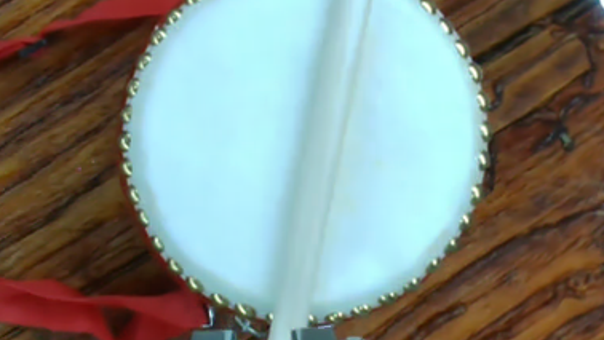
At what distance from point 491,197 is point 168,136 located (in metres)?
0.21

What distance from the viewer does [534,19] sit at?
0.43 meters

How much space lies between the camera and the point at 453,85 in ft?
1.04

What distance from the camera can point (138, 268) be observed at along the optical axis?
0.42 m

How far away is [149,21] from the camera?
41.8 centimetres

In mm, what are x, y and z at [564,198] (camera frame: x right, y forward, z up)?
(155, 437, -17)

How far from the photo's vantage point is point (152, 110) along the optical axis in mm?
309

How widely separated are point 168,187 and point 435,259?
0.399 ft

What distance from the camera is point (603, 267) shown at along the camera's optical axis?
440 millimetres

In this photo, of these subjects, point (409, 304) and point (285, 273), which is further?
point (409, 304)

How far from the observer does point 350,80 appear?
31.0 centimetres

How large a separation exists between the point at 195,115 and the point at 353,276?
9.8 cm

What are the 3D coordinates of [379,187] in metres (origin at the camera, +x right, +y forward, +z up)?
(0.034, 0.315, -0.008)

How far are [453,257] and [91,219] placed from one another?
0.703 feet

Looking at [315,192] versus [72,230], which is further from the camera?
[72,230]

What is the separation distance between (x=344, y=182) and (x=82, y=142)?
0.18 meters

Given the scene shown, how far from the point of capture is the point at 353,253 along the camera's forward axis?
1.035 ft

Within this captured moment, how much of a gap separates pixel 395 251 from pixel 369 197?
2.6 centimetres

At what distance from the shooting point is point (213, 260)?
0.31 meters

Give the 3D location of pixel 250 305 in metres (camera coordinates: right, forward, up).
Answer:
(-0.023, 0.316, -0.059)
